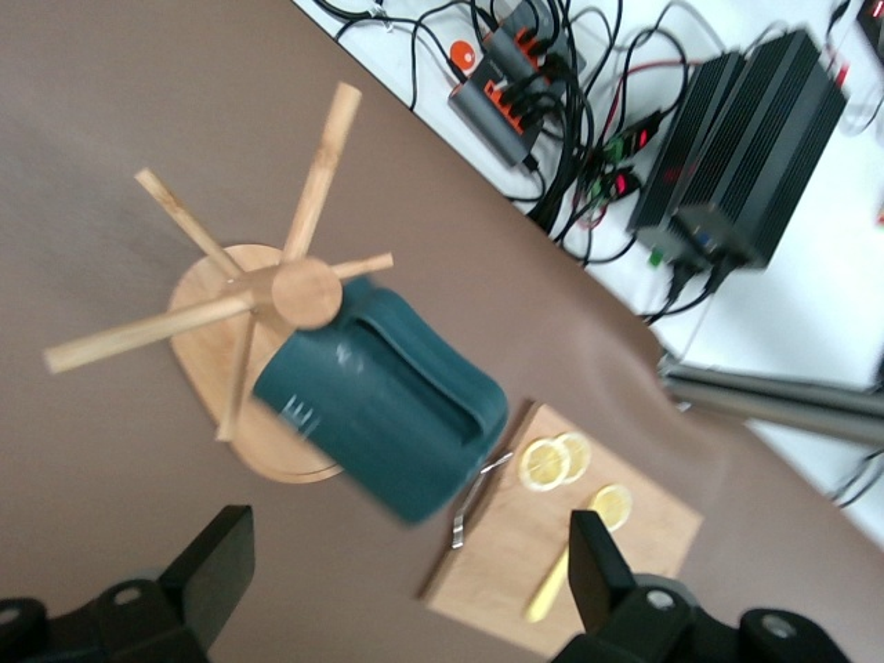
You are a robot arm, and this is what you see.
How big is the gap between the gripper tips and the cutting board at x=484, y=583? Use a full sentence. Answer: The cutting board at x=484, y=583 sits 449 millimeters from the gripper's fingertips.
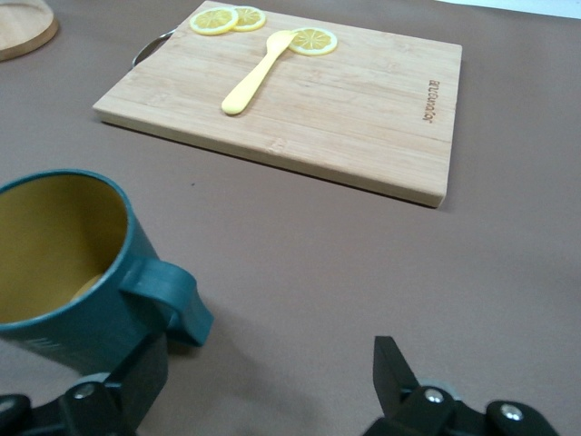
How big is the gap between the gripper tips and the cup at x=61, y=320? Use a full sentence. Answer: The cup at x=61, y=320 sits 88 millimeters from the gripper's fingertips.
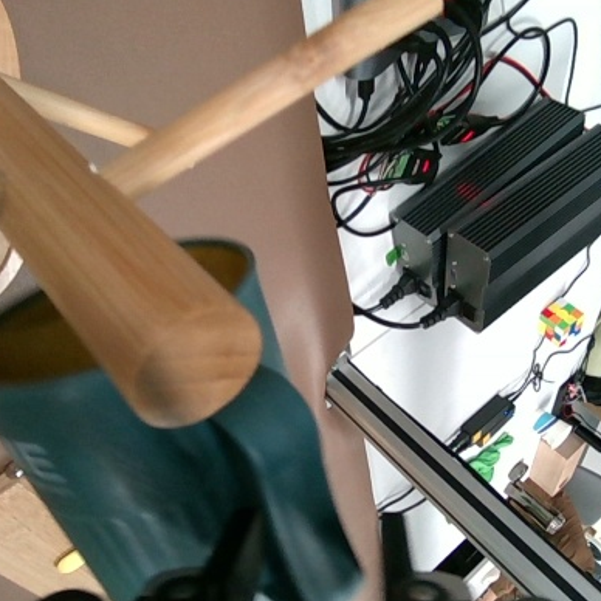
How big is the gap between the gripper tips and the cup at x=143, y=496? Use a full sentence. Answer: The cup at x=143, y=496 sits 55 millimeters from the gripper's fingertips.
